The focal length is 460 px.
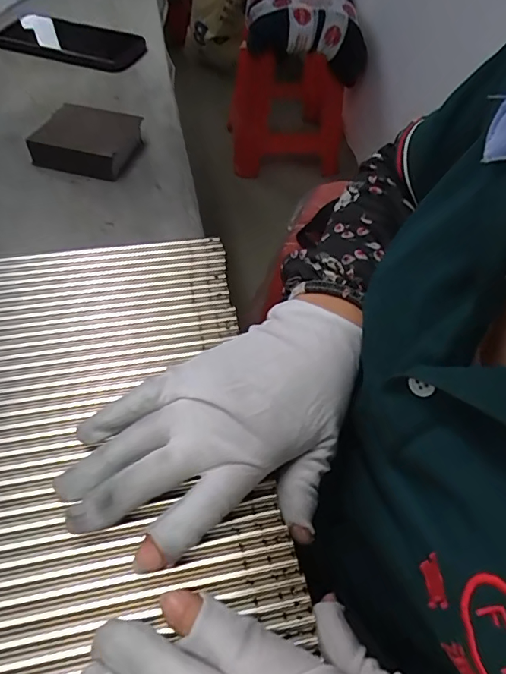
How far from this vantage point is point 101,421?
0.808ft

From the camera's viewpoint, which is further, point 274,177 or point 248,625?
point 274,177

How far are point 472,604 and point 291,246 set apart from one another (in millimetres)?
645

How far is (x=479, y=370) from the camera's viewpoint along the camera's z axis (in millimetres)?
161

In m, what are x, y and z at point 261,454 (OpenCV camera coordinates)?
(0.004, 0.058, 0.227)

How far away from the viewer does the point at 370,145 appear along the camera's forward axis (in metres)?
1.603

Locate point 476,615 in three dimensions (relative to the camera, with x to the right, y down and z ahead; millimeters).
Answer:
(69, 87, 143)

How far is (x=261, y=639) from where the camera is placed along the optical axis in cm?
18.5

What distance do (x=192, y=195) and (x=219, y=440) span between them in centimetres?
24.3

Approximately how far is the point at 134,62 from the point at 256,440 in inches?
19.66

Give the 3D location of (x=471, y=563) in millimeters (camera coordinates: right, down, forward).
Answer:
(71, 74, 150)

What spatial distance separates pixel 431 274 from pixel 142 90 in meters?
0.438

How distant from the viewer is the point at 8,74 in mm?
463

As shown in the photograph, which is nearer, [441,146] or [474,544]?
[474,544]

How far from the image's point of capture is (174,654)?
0.602 feet

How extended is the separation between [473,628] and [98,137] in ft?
1.406

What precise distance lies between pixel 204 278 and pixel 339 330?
0.115 meters

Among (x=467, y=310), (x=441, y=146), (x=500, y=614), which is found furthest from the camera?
(x=441, y=146)

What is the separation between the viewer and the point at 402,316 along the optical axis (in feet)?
0.676

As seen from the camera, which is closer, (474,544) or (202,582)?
(474,544)

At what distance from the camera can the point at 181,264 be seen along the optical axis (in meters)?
0.335

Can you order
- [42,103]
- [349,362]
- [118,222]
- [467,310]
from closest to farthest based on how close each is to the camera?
[467,310]
[349,362]
[118,222]
[42,103]

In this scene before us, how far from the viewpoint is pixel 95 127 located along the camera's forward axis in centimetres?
41.1
